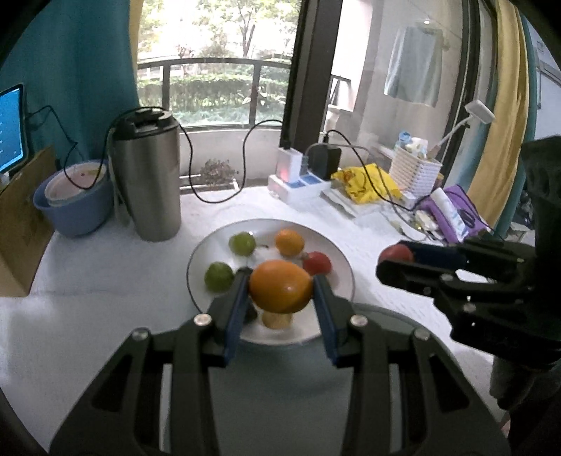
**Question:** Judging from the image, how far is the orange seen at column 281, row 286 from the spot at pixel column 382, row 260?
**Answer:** about 0.069 m

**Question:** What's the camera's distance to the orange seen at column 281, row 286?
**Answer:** about 0.107 m

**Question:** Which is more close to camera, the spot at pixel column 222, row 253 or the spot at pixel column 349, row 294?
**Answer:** the spot at pixel column 349, row 294

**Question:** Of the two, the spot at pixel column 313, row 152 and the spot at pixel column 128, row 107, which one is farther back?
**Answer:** the spot at pixel column 313, row 152

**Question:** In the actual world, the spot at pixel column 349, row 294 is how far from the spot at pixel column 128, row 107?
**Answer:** about 0.363 m

